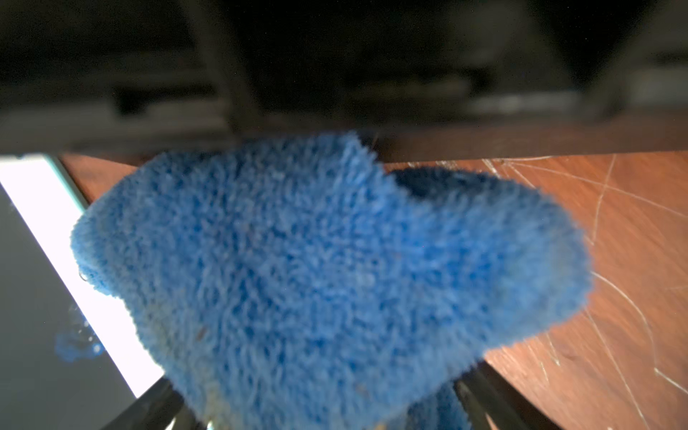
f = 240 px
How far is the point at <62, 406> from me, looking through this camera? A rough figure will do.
12 cm
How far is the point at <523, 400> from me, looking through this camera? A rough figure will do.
6 cm
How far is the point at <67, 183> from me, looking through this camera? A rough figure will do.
13 cm
